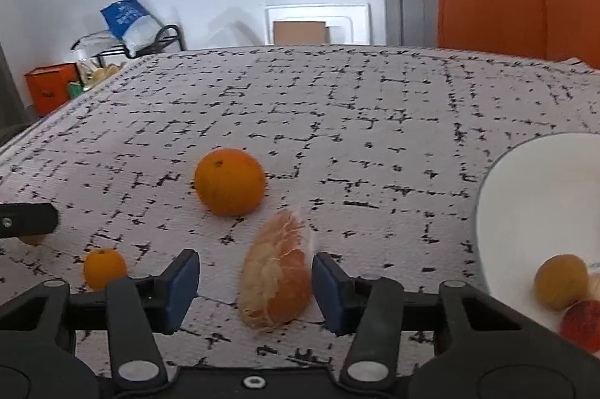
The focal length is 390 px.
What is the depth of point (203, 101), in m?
0.380
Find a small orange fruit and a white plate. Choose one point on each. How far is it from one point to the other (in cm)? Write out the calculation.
Small orange fruit: pixel (230, 182), depth ≈ 21.8 cm
White plate: pixel (546, 196), depth ≈ 17.1 cm
Offset across the image ≈ 17.4 cm
Depth offset = 21.8 − 17.1 = 4.7 cm
Total distance = √(offset across the image² + depth offset²) = √(17.4² + 4.7²) = 18.0 cm
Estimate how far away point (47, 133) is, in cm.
38.4
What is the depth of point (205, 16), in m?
1.806
